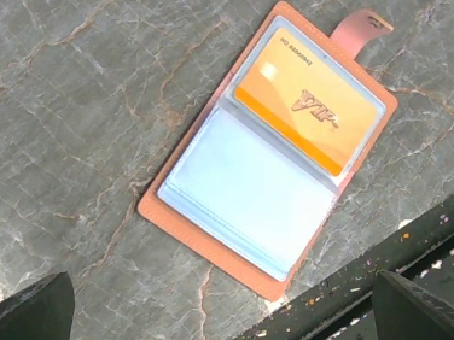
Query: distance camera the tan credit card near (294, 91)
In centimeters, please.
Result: 32.1 cm.
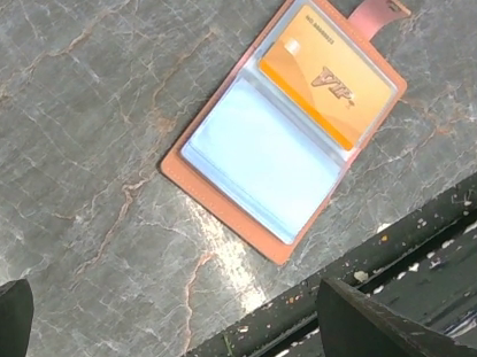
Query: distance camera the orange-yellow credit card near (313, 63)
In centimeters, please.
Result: 32.2 cm.
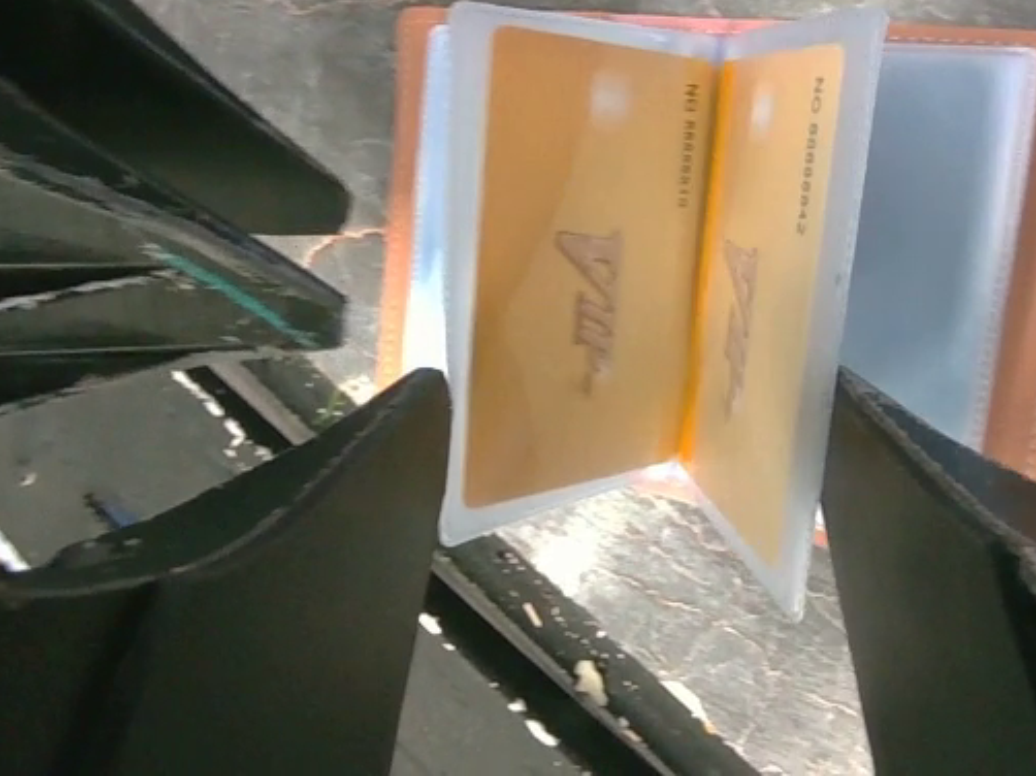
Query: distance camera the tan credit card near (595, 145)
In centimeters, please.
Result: 14.9 cm.
